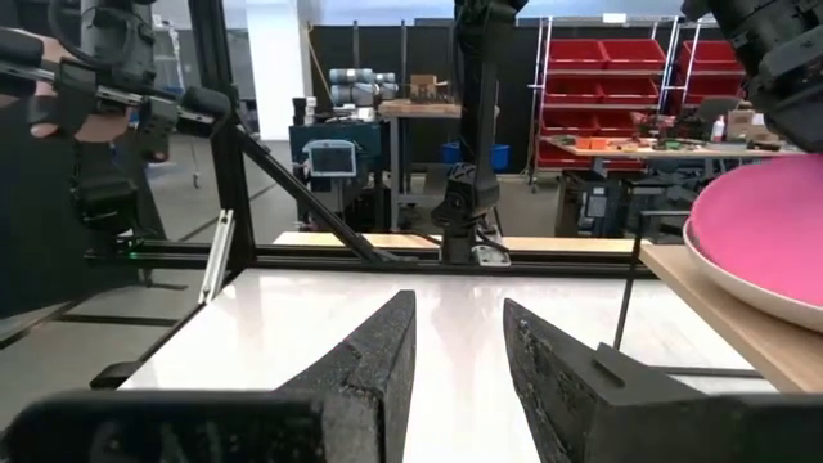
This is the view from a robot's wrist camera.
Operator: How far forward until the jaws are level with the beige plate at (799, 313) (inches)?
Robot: approximately 4.6 in
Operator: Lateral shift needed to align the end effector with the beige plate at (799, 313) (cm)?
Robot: right: 21.7 cm
